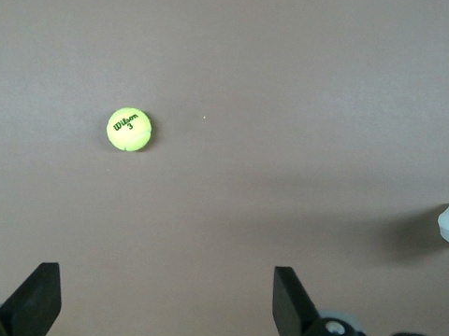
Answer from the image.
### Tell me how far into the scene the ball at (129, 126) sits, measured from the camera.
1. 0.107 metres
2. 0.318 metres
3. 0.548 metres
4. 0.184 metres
3

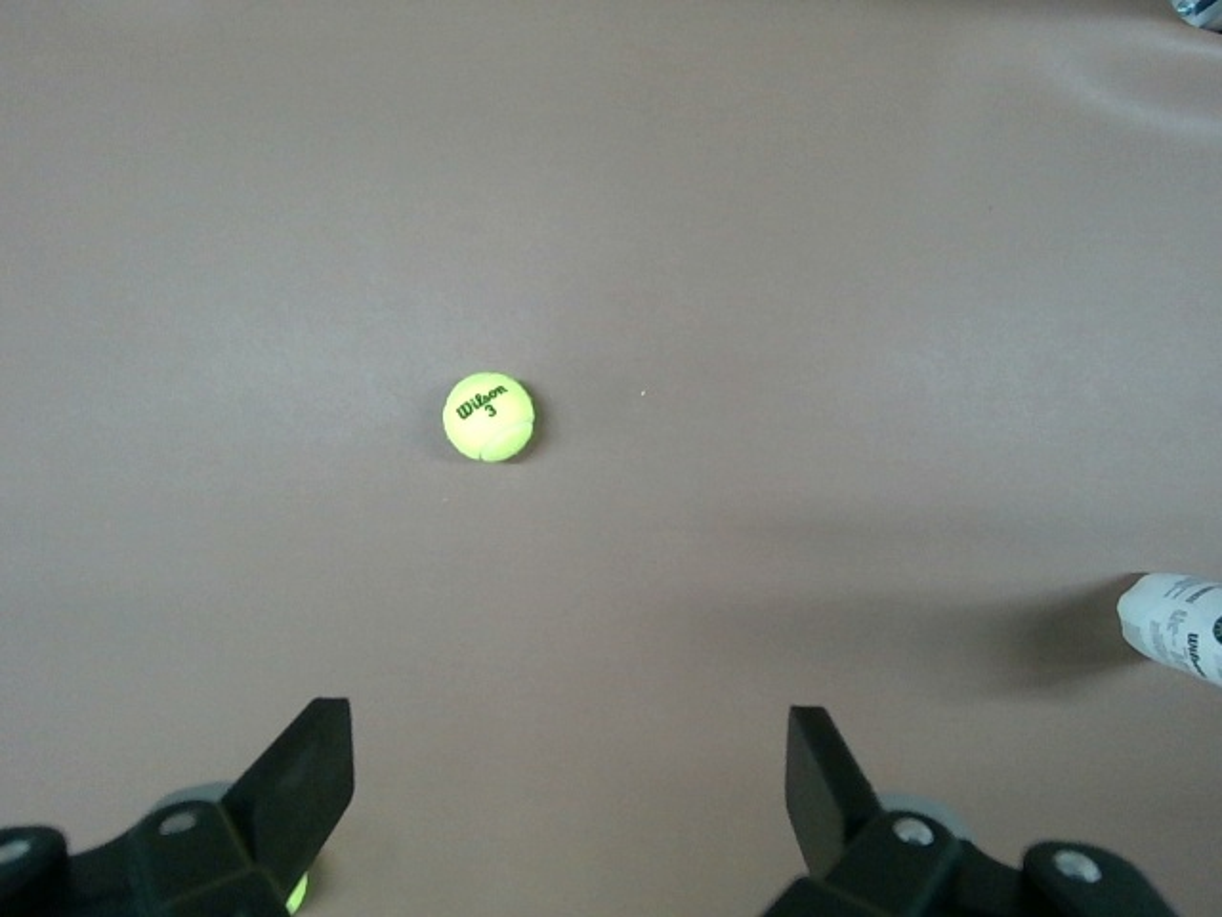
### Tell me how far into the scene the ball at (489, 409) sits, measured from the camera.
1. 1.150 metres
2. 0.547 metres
2

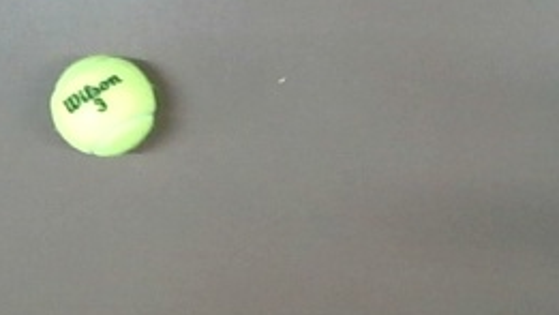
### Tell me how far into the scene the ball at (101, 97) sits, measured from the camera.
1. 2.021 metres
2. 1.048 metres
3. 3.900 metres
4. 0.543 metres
4

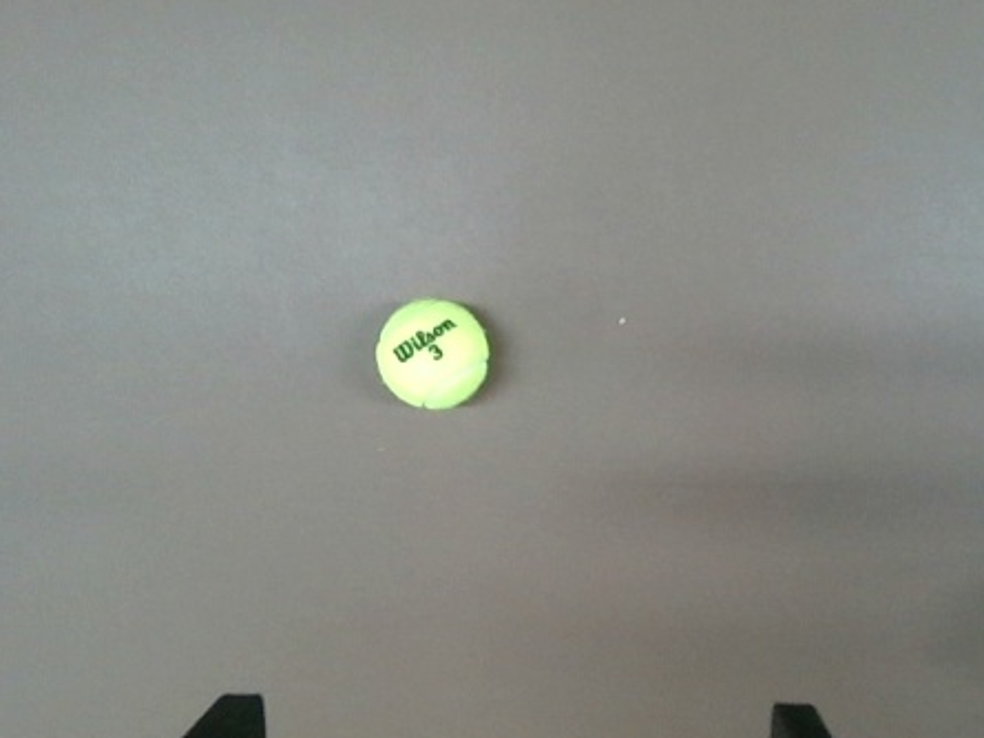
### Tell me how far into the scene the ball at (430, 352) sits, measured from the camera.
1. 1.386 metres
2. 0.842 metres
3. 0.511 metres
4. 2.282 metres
3

